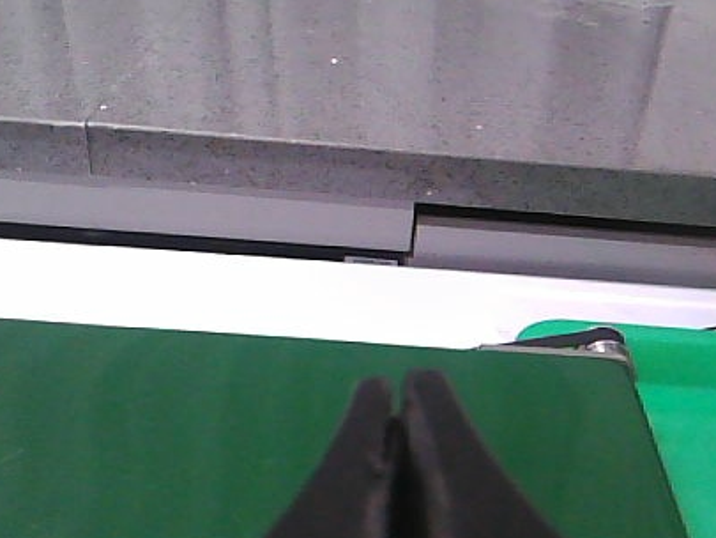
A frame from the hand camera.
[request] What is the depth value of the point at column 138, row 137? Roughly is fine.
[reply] approx. 22in
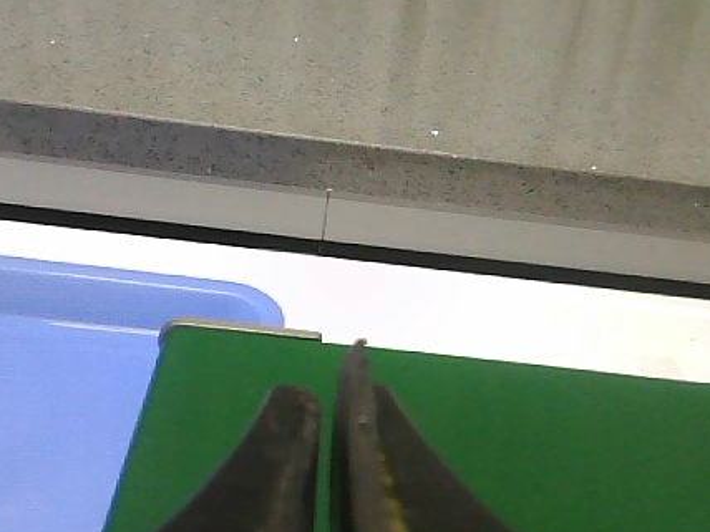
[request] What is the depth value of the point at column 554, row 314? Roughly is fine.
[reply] approx. 23in
